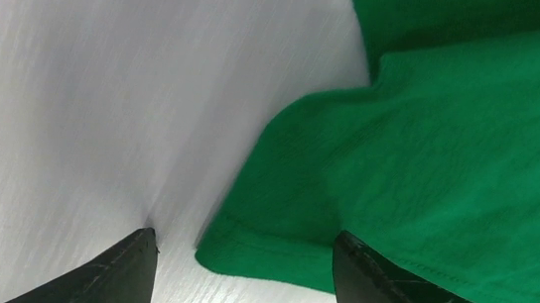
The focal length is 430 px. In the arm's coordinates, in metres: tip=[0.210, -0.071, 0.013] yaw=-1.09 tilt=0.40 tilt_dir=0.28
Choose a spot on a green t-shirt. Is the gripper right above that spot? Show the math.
Green t-shirt: pixel (473, 161)
Spot straight below the gripper: (239, 238)
Offset right in the image ≈ 0.076 m
Offset up in the image ≈ 0.029 m
Image right, in the arm's axes = (cos(yaw), sin(yaw)) = (cos(-1.09), sin(-1.09)) = (0.462, -0.887)
Image up, in the arm's axes = (-sin(yaw), cos(yaw)) = (0.887, 0.462)
Move = offset right * image right + offset up * image up = 0.076 * (0.462, -0.887) + 0.029 * (0.887, 0.462) = (0.061, -0.054) m
Goal = tip + move = (0.210, -0.071) + (0.061, -0.054) = (0.271, -0.125) m
Length of the move = sqrt(0.061^2 + (-0.054)^2) = 0.081 m
Lined up (within 0.02 m)? 0.081 >= 0.02, so no
